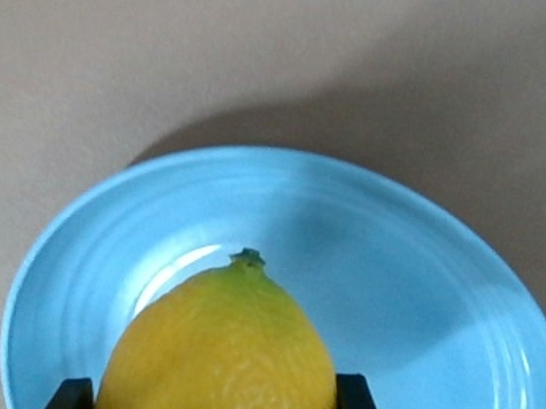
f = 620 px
quick check: pixel (119, 294) or pixel (288, 341) closer to cam?

Pixel (288, 341).

In the actual world, the blue plate located at (442, 316) is how far from pixel (8, 230)?

6.3 inches.

is the blue plate located at (442, 316) more distant from the lens than pixel (8, 230)

No.

From where the camera is, is pixel (264, 378) the more distant one compared to pixel (411, 11)?

No.

Depth estimate for pixel (27, 244), please.

9.1 inches.

Estimate the camera's range to pixel (392, 11).

7.1 inches.

Determine the distance from pixel (392, 11) to pixel (288, 341).

4.0 inches.

